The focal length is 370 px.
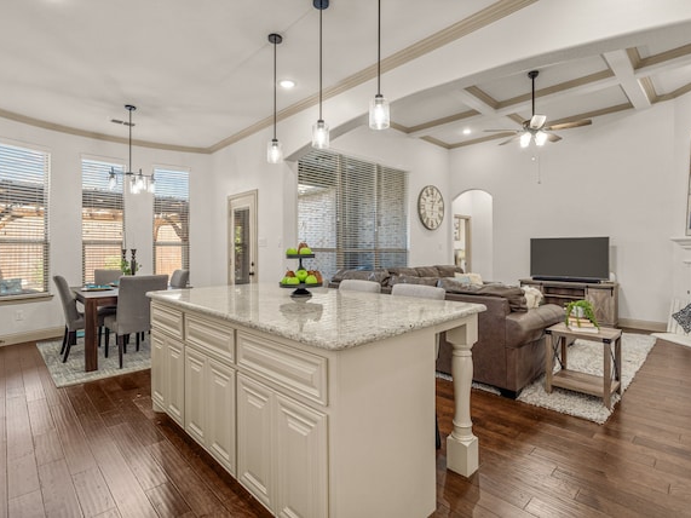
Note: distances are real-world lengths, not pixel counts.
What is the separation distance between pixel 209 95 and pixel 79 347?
3517mm

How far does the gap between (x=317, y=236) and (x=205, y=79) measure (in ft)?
7.82

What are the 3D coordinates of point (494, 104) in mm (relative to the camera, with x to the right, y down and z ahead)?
(2093, -2164, 5156)

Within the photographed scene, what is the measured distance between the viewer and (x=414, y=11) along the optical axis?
2.87 m

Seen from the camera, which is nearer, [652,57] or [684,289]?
[652,57]

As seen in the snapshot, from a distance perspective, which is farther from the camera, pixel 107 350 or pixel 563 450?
pixel 107 350

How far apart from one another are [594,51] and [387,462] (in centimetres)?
284

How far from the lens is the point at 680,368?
3.60m

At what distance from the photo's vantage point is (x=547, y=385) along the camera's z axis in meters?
3.05

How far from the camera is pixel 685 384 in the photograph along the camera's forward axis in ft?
10.5

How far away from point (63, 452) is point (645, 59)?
20.5ft

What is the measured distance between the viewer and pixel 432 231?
7.14m

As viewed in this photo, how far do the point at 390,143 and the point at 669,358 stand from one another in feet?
15.5

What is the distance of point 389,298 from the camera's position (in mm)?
2452

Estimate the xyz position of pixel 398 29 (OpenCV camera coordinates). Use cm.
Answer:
(45, -191, 308)

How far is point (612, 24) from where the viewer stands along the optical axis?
2.25 meters

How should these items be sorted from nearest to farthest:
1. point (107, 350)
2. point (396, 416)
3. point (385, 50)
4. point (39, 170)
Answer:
point (396, 416)
point (385, 50)
point (107, 350)
point (39, 170)

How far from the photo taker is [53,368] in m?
3.94

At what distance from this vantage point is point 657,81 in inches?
183

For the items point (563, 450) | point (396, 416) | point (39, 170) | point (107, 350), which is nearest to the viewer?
point (396, 416)

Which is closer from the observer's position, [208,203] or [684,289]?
[684,289]

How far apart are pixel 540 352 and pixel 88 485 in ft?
11.3

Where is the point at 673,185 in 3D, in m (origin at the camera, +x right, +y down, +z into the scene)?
(4.58, -1.02, 5.06)
